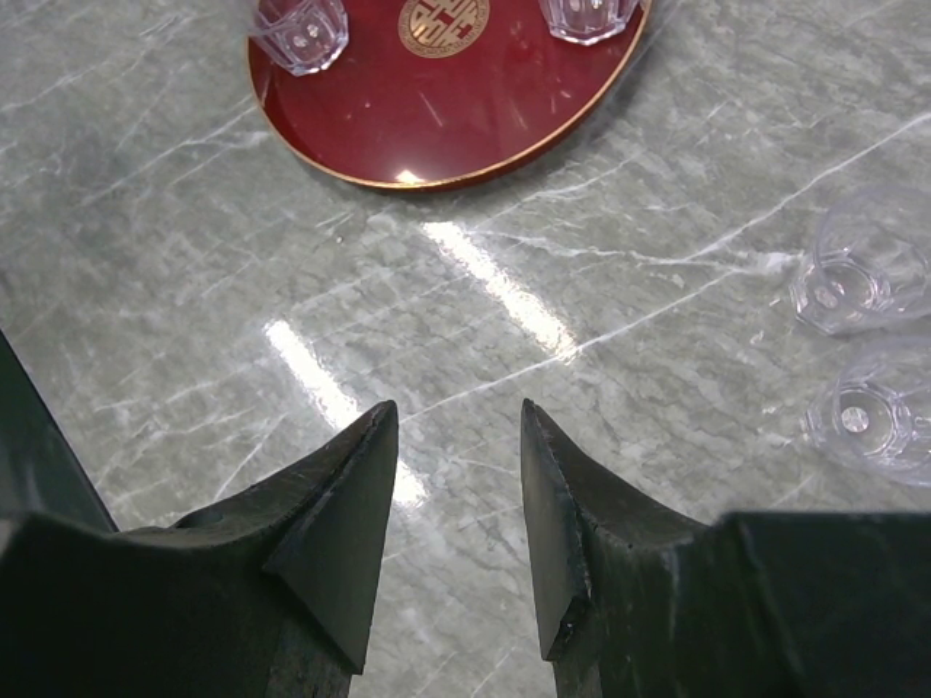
Query: If the camera image were mistakenly flipped horizontally, would the short tumbler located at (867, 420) appear to the right or left of the gripper?
Result: left
Query: If a scanner bar swept this photo starting at its right side, which would it pass over sooner, the gold emblem or the short tumbler?
Result: the short tumbler
Query: In pixel coordinates with the origin at the top-left and y increasing downward, which has the smaller y value: the short tumbler or the gold emblem?
Result: the gold emblem
Query: When handing tools across in bottom-to-top image order, which of the gold emblem or the short tumbler passes over first?
Result: the short tumbler
